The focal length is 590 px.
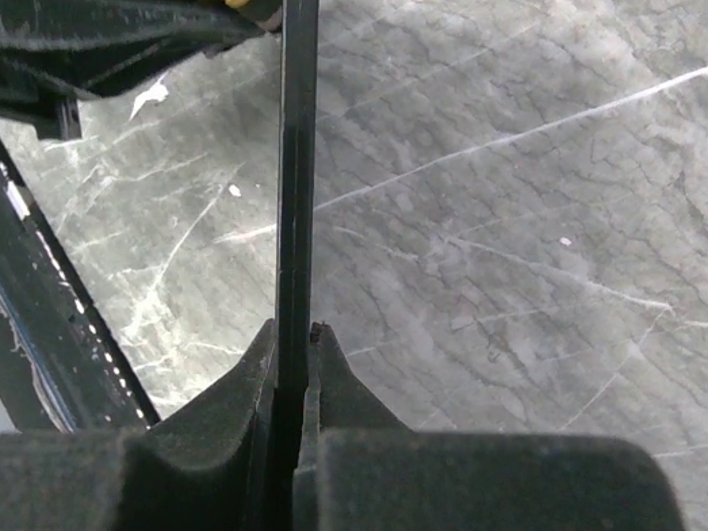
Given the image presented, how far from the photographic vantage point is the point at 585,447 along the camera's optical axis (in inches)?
1.34

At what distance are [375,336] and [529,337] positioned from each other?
0.073 meters

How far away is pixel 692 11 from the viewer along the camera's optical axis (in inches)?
8.87

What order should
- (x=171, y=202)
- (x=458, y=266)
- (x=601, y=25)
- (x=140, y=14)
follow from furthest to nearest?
(x=171, y=202) → (x=458, y=266) → (x=601, y=25) → (x=140, y=14)

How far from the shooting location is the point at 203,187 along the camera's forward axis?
1.080ft

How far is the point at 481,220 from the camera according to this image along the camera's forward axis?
0.266 metres

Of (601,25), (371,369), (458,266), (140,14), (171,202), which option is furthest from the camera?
(171,202)

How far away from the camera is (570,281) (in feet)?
0.827

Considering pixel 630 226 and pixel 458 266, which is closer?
pixel 630 226

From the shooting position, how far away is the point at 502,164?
0.259 meters

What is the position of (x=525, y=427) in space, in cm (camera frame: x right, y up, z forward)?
(7.6, -7.2, 26.5)

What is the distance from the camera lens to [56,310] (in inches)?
15.35

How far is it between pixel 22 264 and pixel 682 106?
403mm

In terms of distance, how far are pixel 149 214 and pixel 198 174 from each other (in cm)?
4.5

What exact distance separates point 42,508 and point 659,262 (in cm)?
24.9

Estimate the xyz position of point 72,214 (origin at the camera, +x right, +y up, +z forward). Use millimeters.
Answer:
(-186, 34, 378)

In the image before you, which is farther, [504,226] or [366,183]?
[366,183]

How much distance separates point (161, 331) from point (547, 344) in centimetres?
22.1

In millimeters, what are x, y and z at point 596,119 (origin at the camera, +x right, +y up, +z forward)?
(98, 59, 242)

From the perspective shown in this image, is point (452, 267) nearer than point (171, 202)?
Yes

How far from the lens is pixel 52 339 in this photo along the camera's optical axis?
0.393m

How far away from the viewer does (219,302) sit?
0.331 meters

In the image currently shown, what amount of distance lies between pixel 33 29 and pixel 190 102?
0.150m
